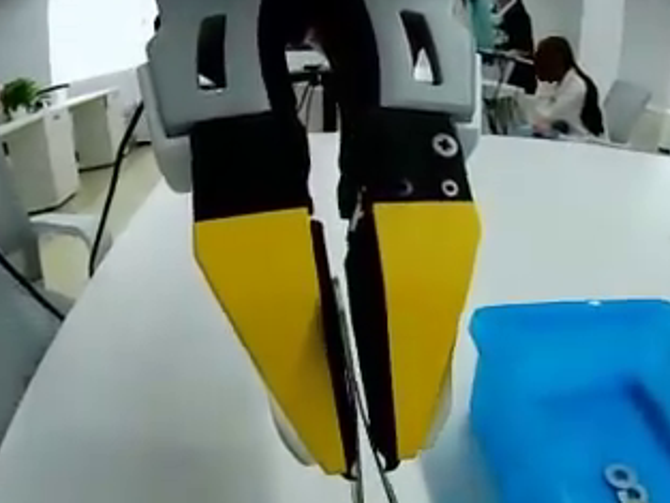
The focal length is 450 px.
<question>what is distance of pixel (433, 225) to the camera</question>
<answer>Approximately 81mm.</answer>
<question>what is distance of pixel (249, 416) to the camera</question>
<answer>Approximately 202mm.</answer>
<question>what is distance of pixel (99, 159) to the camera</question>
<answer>Approximately 3758mm.</answer>
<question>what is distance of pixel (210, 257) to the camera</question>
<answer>Approximately 75mm.</answer>
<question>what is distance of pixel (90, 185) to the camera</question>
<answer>Approximately 3373mm.</answer>
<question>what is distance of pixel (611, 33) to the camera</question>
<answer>Approximately 3232mm.</answer>
